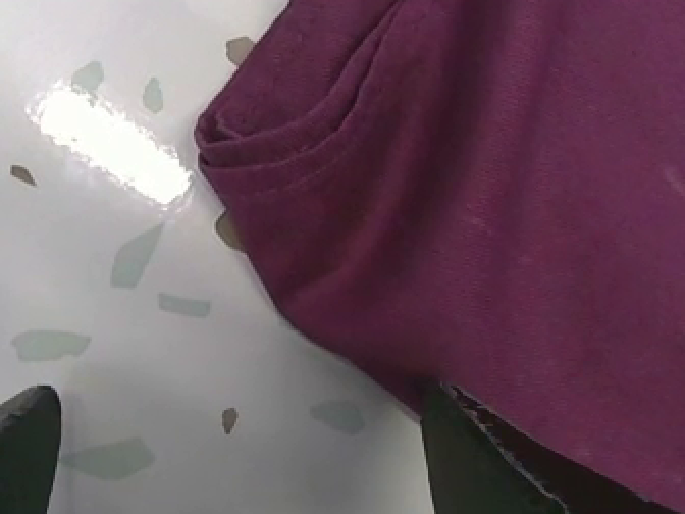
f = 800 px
Query: At what distance from the camera does the spot at (537, 510) appear? A rough figure will do.
Result: 9 centimeters.
Query: For the log: distance between the spot at (11, 347) and the spot at (537, 510)? A rough figure will do.
Result: 11 centimeters.
Query: Camera-to-spot at (211, 160) range? A rough figure will do.
Result: 16 centimeters.
Query: depth of the spot at (616, 335)
A rough figure will do.
Result: 17 centimeters.
